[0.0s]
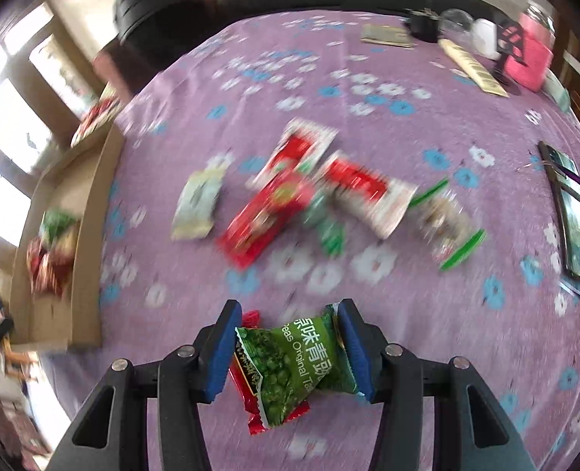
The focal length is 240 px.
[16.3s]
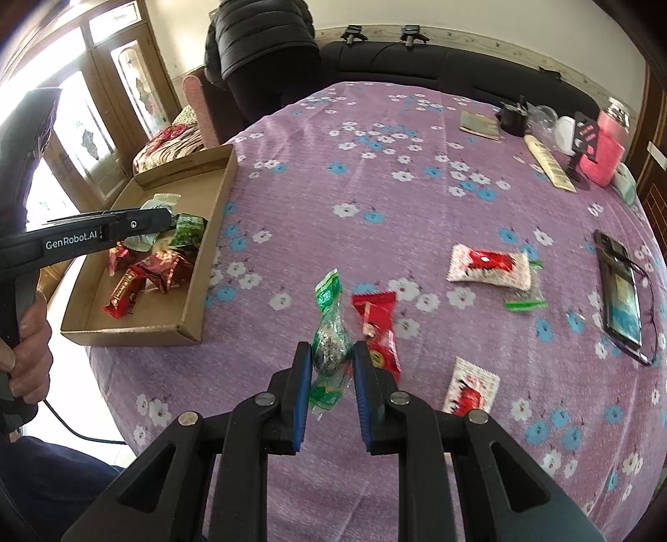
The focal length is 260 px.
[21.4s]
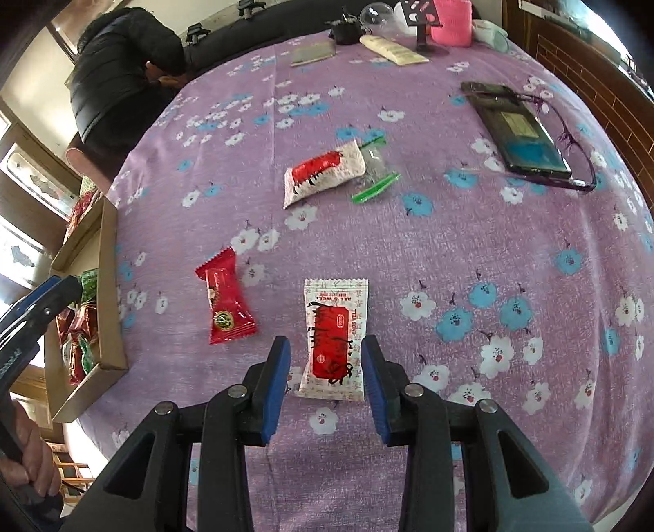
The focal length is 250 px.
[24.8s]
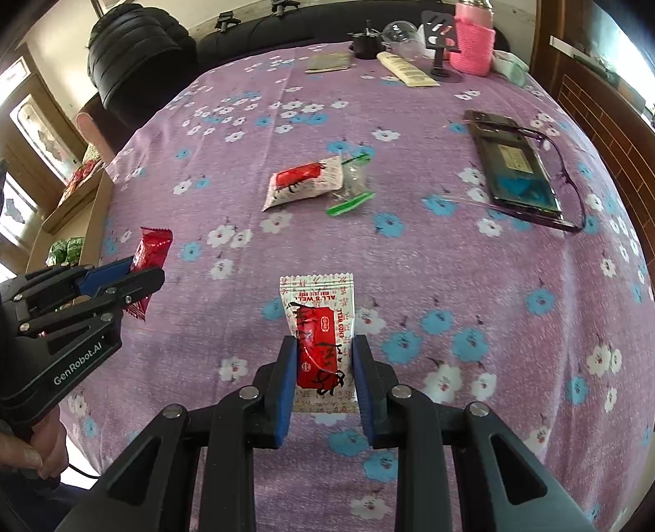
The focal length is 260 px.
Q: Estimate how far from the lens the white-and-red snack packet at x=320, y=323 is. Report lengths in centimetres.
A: 12cm.
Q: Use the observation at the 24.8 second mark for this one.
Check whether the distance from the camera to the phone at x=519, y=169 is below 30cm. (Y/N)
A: Y.
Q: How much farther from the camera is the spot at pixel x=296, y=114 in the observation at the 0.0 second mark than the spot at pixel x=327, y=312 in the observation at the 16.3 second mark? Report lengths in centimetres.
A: 8cm.
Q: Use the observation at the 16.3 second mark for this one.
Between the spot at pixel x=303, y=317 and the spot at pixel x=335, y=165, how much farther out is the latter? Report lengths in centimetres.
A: 12cm.
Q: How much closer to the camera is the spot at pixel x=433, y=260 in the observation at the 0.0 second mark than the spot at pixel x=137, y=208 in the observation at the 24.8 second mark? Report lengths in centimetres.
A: 13cm.
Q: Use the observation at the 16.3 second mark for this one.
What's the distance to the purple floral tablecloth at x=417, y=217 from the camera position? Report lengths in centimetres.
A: 25cm.
